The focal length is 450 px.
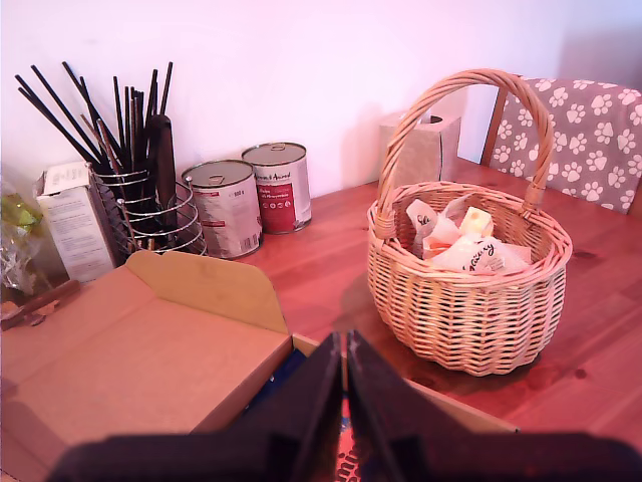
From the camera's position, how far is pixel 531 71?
1.026 metres

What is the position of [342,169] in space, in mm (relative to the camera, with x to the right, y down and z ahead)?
(28, -147, 862)

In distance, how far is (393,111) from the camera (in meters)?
0.870

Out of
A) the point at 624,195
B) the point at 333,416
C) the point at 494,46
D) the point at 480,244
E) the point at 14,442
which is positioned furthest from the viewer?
the point at 494,46

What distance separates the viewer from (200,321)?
0.453 m

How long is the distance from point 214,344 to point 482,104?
0.832 m

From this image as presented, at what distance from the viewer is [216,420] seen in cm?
35.3

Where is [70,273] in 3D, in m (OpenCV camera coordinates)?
(-0.332, 0.035, 0.589)

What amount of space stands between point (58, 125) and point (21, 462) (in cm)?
38.4

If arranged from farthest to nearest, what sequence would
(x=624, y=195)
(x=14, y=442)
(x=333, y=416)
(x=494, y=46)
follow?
(x=494, y=46)
(x=624, y=195)
(x=14, y=442)
(x=333, y=416)

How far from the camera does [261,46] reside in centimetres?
69.0

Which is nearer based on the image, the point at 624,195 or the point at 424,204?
the point at 424,204

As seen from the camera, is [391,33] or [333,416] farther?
[391,33]

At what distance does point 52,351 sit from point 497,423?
1.319 feet

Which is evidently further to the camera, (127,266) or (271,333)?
(127,266)

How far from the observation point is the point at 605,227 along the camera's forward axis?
0.698 metres

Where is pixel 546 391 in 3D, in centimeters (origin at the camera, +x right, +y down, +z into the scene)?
(20.4, 13.5, 42.7)

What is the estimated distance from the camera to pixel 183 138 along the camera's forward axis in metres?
0.687

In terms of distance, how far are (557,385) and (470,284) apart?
0.478 feet

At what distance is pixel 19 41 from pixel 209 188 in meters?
0.275

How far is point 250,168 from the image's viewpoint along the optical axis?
0.678 m

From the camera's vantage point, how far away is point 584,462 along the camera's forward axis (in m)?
0.053

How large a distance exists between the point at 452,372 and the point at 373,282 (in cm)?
11.9
